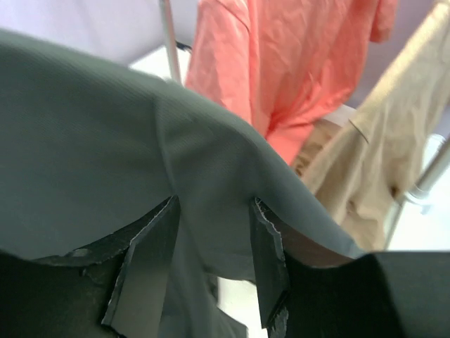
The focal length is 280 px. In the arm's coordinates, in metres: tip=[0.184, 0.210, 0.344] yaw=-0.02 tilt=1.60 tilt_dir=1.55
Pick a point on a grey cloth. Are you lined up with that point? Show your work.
Grey cloth: at (103, 140)
Spot straight below the gripper: (213, 203)
Error right in the picture ≈ -0.049 m
Error up in the picture ≈ 0.010 m
Picture right, in the arm's axes = (cos(yaw), sin(yaw)) = (cos(-0.02), sin(-0.02)) = (1.000, -0.020)
Picture up, in the arm's axes = (-sin(yaw), cos(yaw)) = (0.020, 1.000)
Move = error right × picture right + error up × picture up = -0.049 × (1.000, -0.020) + 0.010 × (0.020, 1.000) = (-0.049, 0.011) m
Target = tip + move = (0.184, 0.210) + (-0.049, 0.011) = (0.135, 0.221) m
Distance to move = √((-0.049)² + 0.011²) = 0.050 m
Lined up (within 0.02 m)? 0.050 ≥ 0.02, so no
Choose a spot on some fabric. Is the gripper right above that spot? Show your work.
Fabric: at (280, 63)
Spot straight below the gripper: (213, 203)
Error right in the picture ≈ 0.084 m
Error up in the picture ≈ 0.315 m
Picture right, in the arm's axes = (cos(yaw), sin(yaw)) = (cos(-0.02), sin(-0.02)) = (1.000, -0.020)
Picture up, in the arm's axes = (-sin(yaw), cos(yaw)) = (0.020, 1.000)
Move = error right × picture right + error up × picture up = 0.084 × (1.000, -0.020) + 0.315 × (0.020, 1.000) = (0.090, 0.313) m
Target = tip + move = (0.184, 0.210) + (0.090, 0.313) = (0.274, 0.523) m
Distance to move = √(0.090² + 0.313²) = 0.326 m
Lined up (within 0.02 m)? 0.326 ≥ 0.02, so no
